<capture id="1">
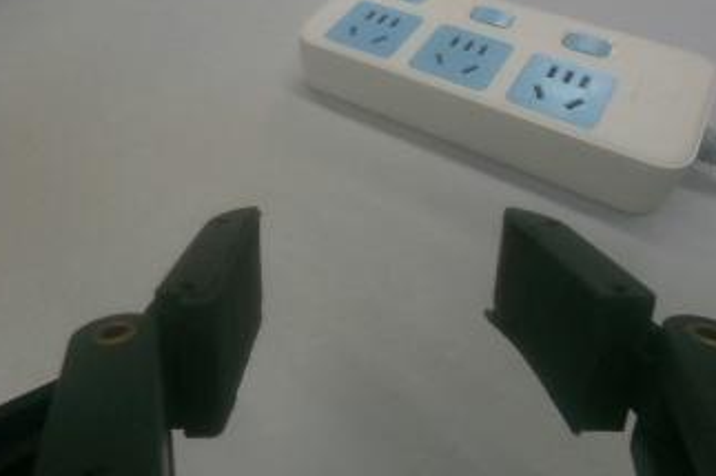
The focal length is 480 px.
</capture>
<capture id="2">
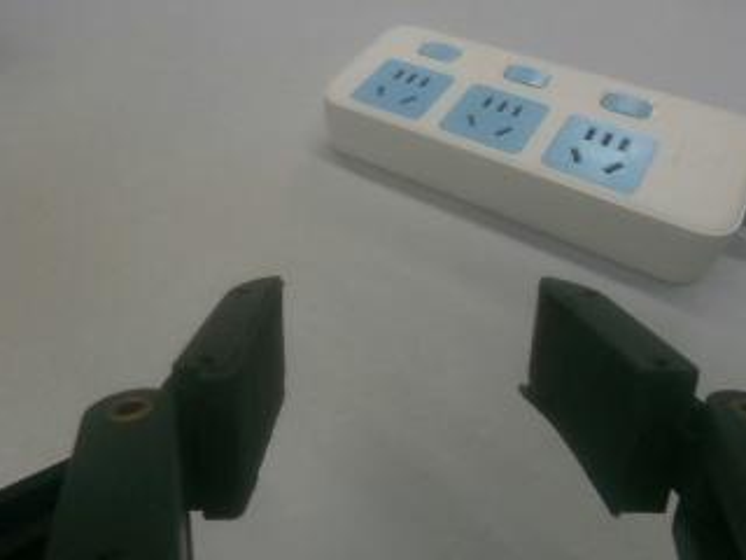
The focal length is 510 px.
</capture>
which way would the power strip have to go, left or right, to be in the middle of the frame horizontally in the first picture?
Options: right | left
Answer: left
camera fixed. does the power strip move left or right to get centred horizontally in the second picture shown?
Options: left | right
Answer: left
